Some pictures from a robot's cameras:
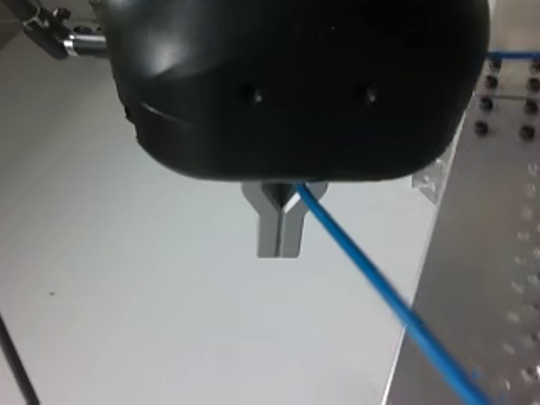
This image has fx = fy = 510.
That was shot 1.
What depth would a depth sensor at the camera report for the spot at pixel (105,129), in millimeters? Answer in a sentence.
I'd estimate 1798 millimeters.
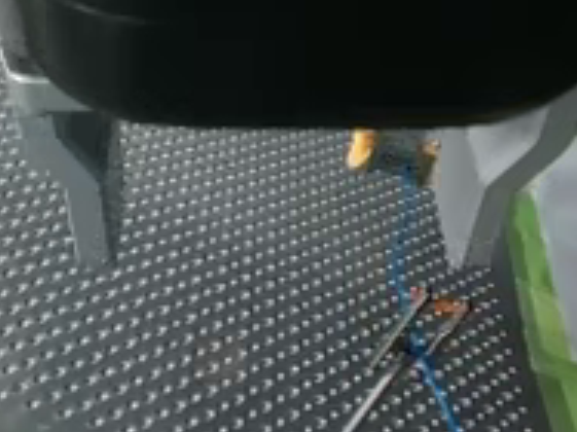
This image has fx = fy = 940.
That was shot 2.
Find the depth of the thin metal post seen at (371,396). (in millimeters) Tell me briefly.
569 millimeters, roughly.
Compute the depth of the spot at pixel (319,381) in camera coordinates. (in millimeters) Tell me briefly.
About 672 millimeters from the camera.
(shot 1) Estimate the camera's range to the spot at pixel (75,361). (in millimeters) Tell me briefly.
Close to 1135 millimeters.
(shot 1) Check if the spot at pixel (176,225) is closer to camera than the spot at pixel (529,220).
nope
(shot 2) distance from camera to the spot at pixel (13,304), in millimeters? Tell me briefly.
Depth: 609 millimeters.
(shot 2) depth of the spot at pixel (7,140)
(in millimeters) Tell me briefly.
Roughly 731 millimeters from the viewpoint.
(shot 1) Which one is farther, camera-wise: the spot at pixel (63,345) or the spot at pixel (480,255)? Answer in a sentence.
The spot at pixel (63,345) is more distant.
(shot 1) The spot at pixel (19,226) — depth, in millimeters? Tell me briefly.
Roughly 1494 millimeters.
